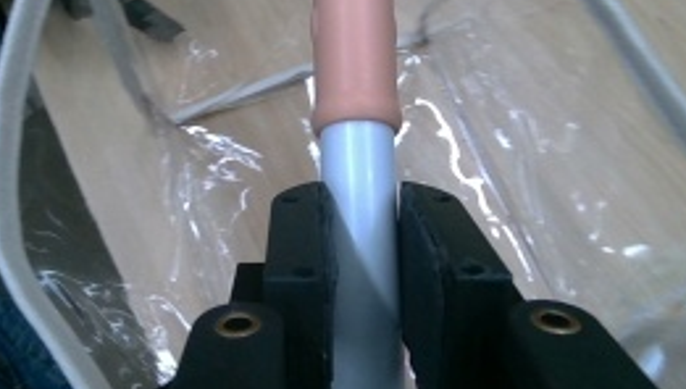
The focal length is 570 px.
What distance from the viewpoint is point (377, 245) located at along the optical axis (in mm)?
97

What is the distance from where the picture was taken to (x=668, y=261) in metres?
0.36

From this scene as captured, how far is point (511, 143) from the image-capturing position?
38.3 cm

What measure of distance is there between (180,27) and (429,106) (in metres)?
0.18

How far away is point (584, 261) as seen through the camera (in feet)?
1.17

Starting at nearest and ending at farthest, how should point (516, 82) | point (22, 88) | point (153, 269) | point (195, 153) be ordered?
point (22, 88)
point (153, 269)
point (195, 153)
point (516, 82)

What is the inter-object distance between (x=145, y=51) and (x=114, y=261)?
0.15 meters

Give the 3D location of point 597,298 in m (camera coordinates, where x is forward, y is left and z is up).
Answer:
(0.349, -0.151, -0.062)

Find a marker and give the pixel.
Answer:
(358, 111)

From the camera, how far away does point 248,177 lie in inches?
14.41

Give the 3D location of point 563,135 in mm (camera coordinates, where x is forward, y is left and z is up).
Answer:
(387, -146, 39)

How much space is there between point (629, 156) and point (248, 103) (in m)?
0.25

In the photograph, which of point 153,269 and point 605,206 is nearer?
point 153,269

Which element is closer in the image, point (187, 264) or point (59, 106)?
point (187, 264)

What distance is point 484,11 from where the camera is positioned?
42.2cm

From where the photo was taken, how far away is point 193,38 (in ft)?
1.33

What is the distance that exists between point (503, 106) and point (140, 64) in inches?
9.98

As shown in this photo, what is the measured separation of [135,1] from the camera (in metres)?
0.37
